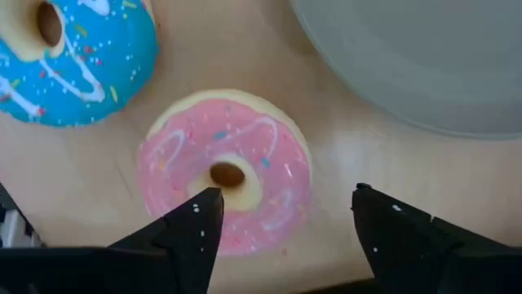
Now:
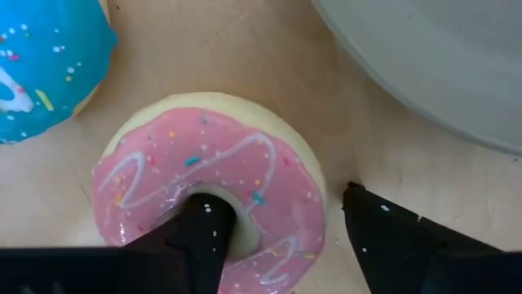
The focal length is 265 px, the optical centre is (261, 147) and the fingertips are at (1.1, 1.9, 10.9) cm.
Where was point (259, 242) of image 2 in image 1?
[263, 196]
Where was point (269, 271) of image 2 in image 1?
[271, 218]
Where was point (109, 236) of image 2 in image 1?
[150, 195]
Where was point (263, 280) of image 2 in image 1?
[266, 226]
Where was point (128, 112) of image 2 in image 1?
[162, 105]
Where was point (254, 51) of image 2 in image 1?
[258, 59]
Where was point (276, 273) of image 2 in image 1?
[276, 220]
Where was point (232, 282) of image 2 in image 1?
[242, 229]
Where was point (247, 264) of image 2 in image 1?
[254, 214]
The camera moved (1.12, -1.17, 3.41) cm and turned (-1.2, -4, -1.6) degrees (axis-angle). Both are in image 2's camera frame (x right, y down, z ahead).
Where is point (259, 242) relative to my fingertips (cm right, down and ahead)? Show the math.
Match in image 1: (263, 196)
Lens distortion: small
Without the rotation = (263, 196) rotated by (1.2, 4, 1.6) degrees = (280, 191)
Disparity in y = 191 − 242 = -51 px
Pixels from centre = 191 − 147 = 44 px
Depth = (focal length × move down − pixels from centre × move ahead) / disparity = (265 × (-1.17) − 44 × 3.41) / (-51) = (-310.05 − 150.04) / (-51) = -460.09 / (-51) = 9.0 cm
Right of the camera = (x − centre x) × depth / focal length = (259 − 261) × 9.0 / 265 = -0.1 cm
Down from the camera = (y − centre y) × depth / focal length = (242 − 147) × 9.0 / 265 = 3.2 cm
From the fingertips = (right, down, depth) − fingertips = (-0.1, 3.2, 9.0) − (1.1, 1.9, 10.9) = (-1.2, 1.3, -1.9) cm
Between the fingers? yes
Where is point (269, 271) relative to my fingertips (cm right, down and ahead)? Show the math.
Match in image 1: (271, 218)
Lens distortion: small
Without the rotation = (271, 218) rotated by (1.2, 4, 1.6) degrees = (288, 213)
Disparity in y = 213 − 271 = -58 px
Pixels from centre = 213 − 147 = 66 px
Depth = (focal length × move down − pixels from centre × move ahead) / disparity = (265 × (-1.17) − 66 × 3.41) / (-58) = (-310.05 − 225.06) / (-58) = -535.11 / (-58) = 9.2 cm
Right of the camera = (x − centre x) × depth / focal length = (269 − 261) × 9.2 / 265 = 0.3 cm
Down from the camera = (y − centre y) × depth / focal length = (271 − 147) × 9.2 / 265 = 4.3 cm
From the fingertips = (right, down, depth) − fingertips = (0.3, 4.3, 9.2) − (1.1, 1.9, 10.9) = (-0.8, 2.4, -1.7) cm
Between the fingers? maybe
